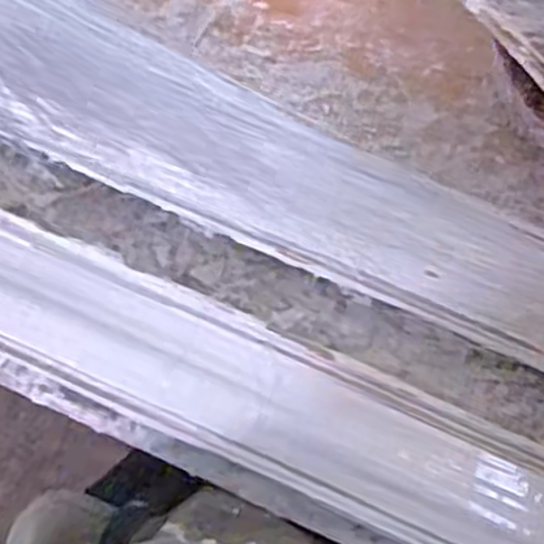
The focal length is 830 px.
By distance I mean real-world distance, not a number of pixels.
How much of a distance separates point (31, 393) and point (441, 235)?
34.5cm

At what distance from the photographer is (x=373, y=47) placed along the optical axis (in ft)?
2.26

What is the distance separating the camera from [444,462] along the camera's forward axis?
0.63 meters

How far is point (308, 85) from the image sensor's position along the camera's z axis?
696mm

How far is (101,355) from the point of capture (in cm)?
62.9

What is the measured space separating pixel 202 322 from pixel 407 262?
0.16m

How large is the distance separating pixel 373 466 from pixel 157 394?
0.555 ft

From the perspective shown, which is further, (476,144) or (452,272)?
(476,144)

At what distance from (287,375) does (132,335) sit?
0.12m

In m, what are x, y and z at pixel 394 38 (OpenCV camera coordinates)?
(0.105, -0.201, 0.692)

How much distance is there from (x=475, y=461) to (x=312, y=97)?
1.050ft

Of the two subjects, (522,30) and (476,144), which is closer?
(522,30)

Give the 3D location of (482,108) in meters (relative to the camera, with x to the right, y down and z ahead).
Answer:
(0.179, -0.139, 0.685)

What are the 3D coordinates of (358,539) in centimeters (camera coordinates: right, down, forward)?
(6.7, 20.3, 65.5)

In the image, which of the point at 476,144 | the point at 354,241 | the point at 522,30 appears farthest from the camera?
the point at 476,144

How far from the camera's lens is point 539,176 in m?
0.68

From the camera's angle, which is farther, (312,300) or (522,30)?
(312,300)

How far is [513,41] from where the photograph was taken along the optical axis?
41.7 cm

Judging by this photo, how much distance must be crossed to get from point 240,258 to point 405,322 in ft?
0.46

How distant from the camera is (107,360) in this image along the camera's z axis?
62.8 centimetres

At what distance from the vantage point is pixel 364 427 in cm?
62.4

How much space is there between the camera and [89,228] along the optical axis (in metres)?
0.68

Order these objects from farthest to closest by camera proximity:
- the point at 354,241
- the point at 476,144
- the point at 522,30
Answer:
the point at 476,144 → the point at 354,241 → the point at 522,30
